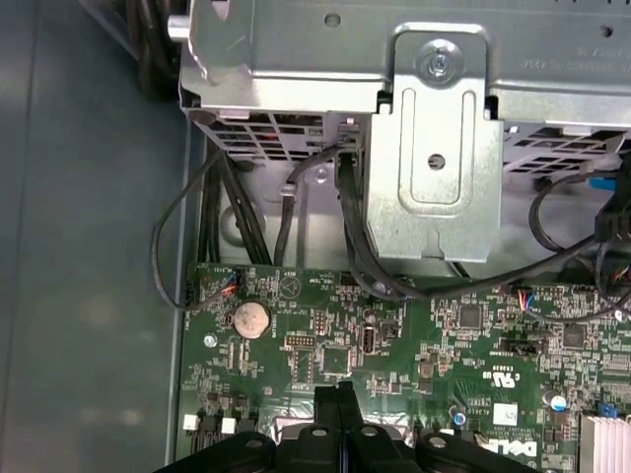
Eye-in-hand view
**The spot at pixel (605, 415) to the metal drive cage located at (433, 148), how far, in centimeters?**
roughly 18.5 centimeters

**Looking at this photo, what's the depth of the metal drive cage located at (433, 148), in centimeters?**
roughly 14.2 centimeters

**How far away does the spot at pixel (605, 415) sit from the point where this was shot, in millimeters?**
roughly 210 millimeters

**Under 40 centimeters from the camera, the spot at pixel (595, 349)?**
yep

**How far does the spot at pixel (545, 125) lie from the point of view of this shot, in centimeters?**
roughly 14.6 centimeters

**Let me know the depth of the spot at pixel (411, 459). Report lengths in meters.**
roughly 0.097 meters

